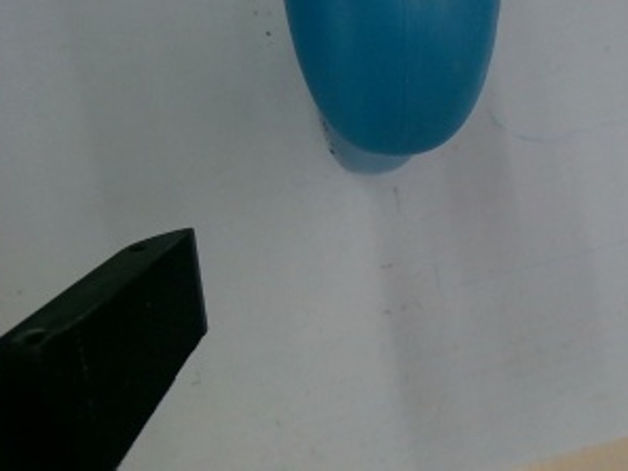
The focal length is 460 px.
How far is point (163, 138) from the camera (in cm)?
25.3
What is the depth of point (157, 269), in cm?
7.9
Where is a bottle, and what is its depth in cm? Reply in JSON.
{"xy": [392, 60], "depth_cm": 10.5}
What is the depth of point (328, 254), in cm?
26.4
